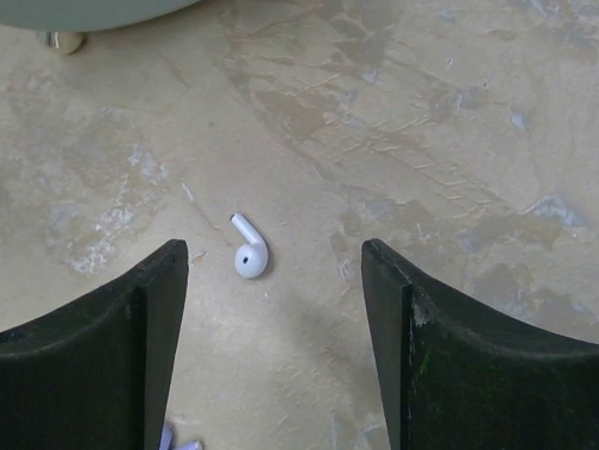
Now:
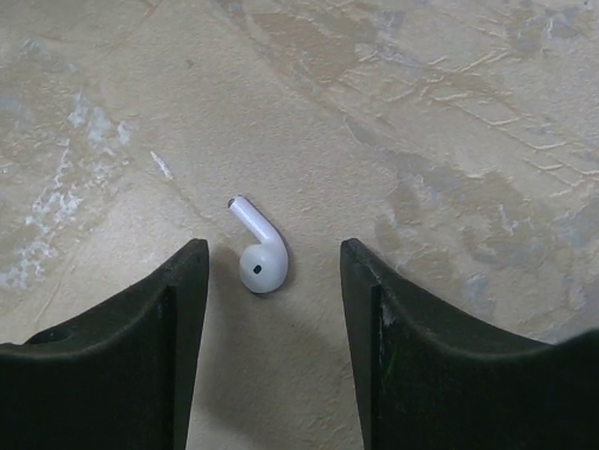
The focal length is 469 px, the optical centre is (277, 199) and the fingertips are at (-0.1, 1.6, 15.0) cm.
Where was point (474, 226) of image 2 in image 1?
[398, 237]
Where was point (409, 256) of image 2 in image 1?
[352, 257]
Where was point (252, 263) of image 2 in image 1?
[242, 258]
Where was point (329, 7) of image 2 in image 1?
[307, 87]
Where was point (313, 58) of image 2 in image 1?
[294, 122]
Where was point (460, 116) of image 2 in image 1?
[393, 161]
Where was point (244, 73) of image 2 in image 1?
[247, 131]
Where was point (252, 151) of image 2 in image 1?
[249, 184]
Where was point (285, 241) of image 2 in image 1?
[268, 244]
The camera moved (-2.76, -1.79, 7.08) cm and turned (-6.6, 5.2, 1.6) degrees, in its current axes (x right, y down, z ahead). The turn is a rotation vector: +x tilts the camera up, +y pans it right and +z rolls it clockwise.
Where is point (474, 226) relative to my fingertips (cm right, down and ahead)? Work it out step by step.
In image 1: (398, 237)
Lens distortion: small
Corrected for the turn = (398, 237) rotated by (6.6, -5.2, -1.6) degrees = (354, 180)
Shift in x = 354 - 474 = -120 px
Pixels from centre = 354 - 277 = 77 px
Depth = (focal length * move right - pixels from centre * move ahead) / shift = (469 * (-2.76) - 77 * 7.08) / (-120) = (-1294.44 - 545.16) / (-120) = -1839.6 / (-120) = 15.3 cm
Right of the camera = (x - centre x) * depth / focal length = (474 - 277) * 15.3 / 469 = 6.4 cm
Down from the camera = (y - centre y) * depth / focal length = (226 - 199) * 15.3 / 469 = 0.9 cm
From the fingertips = (right, down, depth) - fingertips = (6.4, 0.9, 15.3) - (-0.1, 1.6, 15.0) = (6.5, -0.7, 0.3) cm
Would the fingertips close on that exact spot? no
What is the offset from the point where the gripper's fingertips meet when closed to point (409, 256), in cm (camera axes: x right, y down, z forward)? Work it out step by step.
In image 1: (352, 257)
Lens distortion: small
Corrected for the turn = (352, 257) rotated by (6.6, -5.2, -1.6) degrees = (309, 201)
Shift in x = 309 - 409 = -100 px
Pixels from centre = 309 - 277 = 32 px
Depth = (focal length * move right - pixels from centre * move ahead) / shift = (469 * (-2.76) - 32 * 7.08) / (-100) = (-1294.44 - 226.56) / (-100) = -1521 / (-100) = 15.2 cm
Right of the camera = (x - centre x) * depth / focal length = (409 - 277) * 15.2 / 469 = 4.3 cm
Down from the camera = (y - centre y) * depth / focal length = (256 - 199) * 15.2 / 469 = 1.8 cm
From the fingertips = (right, down, depth) - fingertips = (4.3, 1.8, 15.2) - (-0.1, 1.6, 15.0) = (4.4, 0.2, 0.2) cm
Would the fingertips close on that exact spot? maybe
